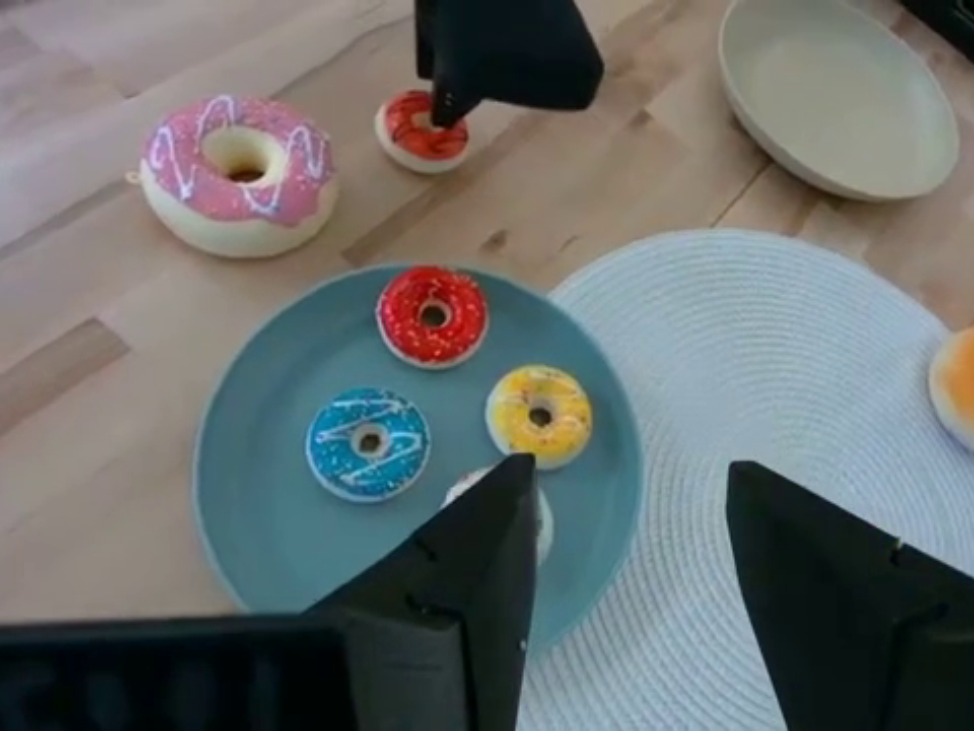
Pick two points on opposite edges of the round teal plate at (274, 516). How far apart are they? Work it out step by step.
Real size ≈ 19.8 cm
Opposite edges: (208, 407), (644, 502)
Size in the image = √((644 - 208)² + (502 - 407)²) = 446 px
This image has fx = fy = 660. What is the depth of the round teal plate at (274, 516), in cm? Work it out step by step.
Distance from the camera = focal length × real size / size in the image = 660 × 19.8 / 446 = 29.3 cm
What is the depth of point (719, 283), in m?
0.40
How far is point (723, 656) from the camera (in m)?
0.31
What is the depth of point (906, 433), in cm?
39.8
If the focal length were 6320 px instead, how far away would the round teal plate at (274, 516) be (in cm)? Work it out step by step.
Distance from the camera = focal length × real size / size in the image = 6320 × 19.8 / 446 = 280.6 cm
